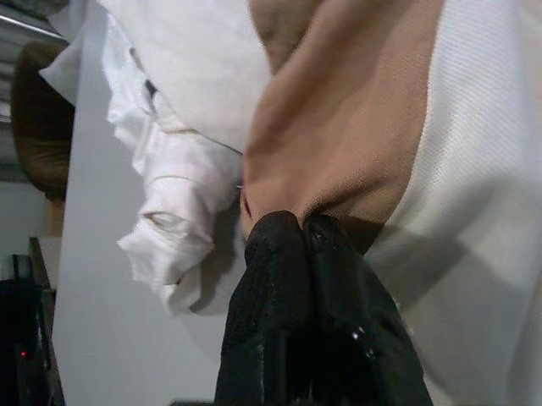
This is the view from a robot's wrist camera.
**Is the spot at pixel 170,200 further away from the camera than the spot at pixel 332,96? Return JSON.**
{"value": true}

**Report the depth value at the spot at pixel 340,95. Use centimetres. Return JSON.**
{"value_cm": 9.8}

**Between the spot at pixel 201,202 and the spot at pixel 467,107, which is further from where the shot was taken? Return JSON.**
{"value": "spot at pixel 201,202"}

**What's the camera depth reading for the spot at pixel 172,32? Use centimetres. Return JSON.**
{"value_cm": 14.8}

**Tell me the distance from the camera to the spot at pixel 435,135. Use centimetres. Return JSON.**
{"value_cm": 8.0}

